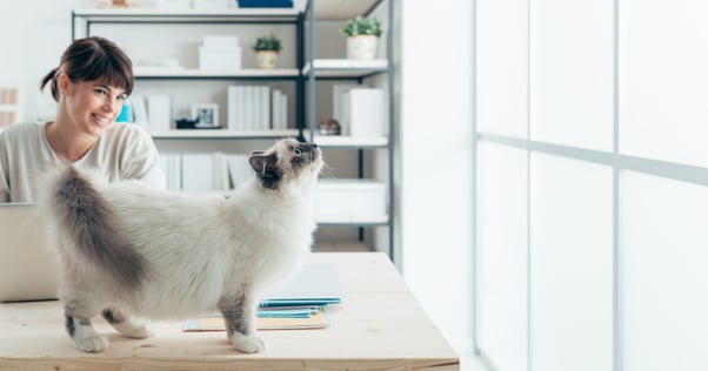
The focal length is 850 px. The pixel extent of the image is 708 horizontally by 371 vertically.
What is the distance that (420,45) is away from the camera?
343 cm

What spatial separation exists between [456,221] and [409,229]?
20 centimetres

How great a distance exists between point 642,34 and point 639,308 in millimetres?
648

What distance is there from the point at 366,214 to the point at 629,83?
5.51ft

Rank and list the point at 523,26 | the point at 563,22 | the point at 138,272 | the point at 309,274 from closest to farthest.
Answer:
the point at 138,272 < the point at 309,274 < the point at 563,22 < the point at 523,26

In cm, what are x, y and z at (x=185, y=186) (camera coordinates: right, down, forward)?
(-85, 0, 429)

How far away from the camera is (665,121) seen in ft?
6.16

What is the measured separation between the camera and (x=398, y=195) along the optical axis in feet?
11.7

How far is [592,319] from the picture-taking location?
91.5 inches

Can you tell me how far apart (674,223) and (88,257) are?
1.28 m

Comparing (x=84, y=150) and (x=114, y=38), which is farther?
(x=114, y=38)

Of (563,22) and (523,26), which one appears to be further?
(523,26)

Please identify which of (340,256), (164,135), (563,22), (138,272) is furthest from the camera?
(164,135)

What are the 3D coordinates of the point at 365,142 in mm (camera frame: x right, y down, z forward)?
(46, -178, 3525)

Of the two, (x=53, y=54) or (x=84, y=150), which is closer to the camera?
(x=84, y=150)

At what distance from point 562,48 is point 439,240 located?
1.15 meters

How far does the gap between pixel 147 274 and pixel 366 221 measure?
2451 mm

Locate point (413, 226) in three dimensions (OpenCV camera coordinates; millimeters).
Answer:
(243, 166, 3484)

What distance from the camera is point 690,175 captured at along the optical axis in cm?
172

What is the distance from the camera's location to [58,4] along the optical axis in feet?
14.6

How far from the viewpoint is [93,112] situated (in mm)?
1682

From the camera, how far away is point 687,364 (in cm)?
180

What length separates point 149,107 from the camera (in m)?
4.32
